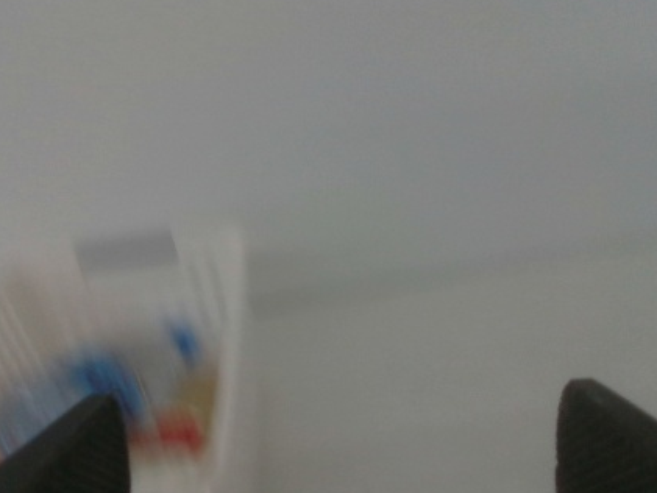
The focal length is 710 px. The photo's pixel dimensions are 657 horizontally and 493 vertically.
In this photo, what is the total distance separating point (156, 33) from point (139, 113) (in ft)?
0.21

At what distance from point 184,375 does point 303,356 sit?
0.435 ft

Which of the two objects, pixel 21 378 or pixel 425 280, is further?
pixel 425 280

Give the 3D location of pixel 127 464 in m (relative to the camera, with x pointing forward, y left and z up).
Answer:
(0.117, 0.033, -0.036)

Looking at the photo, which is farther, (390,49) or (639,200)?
(639,200)

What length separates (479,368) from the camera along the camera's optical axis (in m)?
0.61

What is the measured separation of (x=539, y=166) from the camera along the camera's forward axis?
648 millimetres

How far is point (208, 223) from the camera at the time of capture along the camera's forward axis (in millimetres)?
624

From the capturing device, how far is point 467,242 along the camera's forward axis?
2.221 ft

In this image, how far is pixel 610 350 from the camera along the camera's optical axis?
0.60m

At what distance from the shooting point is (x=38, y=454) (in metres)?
0.09

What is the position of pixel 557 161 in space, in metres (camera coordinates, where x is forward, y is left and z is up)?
(0.647, -0.208, 0.077)

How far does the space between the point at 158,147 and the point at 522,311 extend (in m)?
0.36

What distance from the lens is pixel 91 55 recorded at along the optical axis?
536 mm

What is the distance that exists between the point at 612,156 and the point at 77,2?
1.547 feet

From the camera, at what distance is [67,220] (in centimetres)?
60.3

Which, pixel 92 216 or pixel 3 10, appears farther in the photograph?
pixel 92 216
